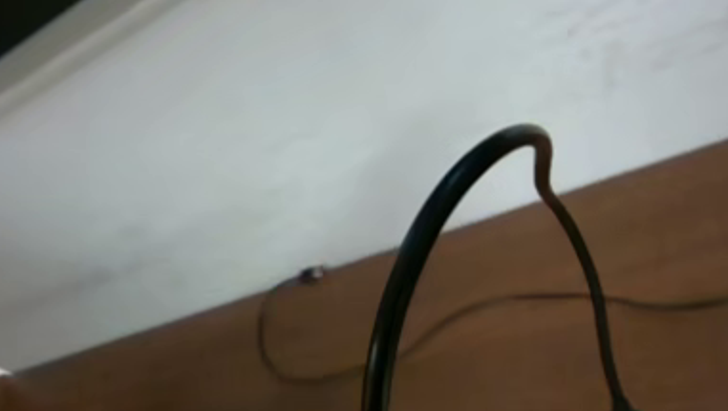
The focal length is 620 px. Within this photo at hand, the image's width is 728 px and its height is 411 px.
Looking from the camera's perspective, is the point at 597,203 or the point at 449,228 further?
the point at 449,228

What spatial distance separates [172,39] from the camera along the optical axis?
0.52m

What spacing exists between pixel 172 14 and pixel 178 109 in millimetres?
103

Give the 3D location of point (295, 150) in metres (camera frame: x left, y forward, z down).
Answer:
(0.067, 0.615, -0.054)

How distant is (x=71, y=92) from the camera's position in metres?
0.57

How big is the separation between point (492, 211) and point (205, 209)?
0.32m

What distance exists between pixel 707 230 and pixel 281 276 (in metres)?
0.48

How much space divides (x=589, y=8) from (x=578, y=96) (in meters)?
0.09

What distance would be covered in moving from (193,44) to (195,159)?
141 mm

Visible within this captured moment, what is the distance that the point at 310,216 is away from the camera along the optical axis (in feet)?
2.28

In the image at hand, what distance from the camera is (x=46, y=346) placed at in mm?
974

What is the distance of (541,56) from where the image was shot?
0.52 metres

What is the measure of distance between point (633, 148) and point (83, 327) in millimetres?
786

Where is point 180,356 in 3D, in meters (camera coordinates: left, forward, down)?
(0.246, 0.831, 0.203)

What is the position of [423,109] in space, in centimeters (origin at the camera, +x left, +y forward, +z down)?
(-5.4, 56.8, -8.6)

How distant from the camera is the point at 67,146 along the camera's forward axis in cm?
62.4

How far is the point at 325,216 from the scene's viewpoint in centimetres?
69.4

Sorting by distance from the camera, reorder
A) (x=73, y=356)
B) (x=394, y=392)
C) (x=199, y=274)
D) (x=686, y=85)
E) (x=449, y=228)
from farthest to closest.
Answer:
1. (x=73, y=356)
2. (x=199, y=274)
3. (x=449, y=228)
4. (x=394, y=392)
5. (x=686, y=85)

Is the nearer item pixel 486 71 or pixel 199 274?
pixel 486 71

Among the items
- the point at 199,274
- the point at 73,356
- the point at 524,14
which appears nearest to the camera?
the point at 524,14

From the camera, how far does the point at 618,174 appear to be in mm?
620

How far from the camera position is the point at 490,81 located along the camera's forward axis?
0.54 meters

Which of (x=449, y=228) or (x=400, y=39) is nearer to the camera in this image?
(x=400, y=39)
